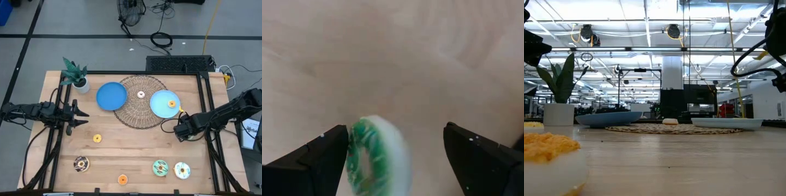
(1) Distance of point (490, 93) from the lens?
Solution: 12.3 cm
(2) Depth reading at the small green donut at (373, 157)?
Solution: 9.4 cm
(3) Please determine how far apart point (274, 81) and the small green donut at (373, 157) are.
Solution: 6.8 cm
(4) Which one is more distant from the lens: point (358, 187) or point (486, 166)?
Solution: point (358, 187)
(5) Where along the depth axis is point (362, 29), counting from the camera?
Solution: 9.3 cm
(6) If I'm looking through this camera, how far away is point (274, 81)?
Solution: 9.2 cm
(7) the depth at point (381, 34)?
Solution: 9.6 cm
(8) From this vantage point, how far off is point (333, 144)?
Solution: 7.5 cm
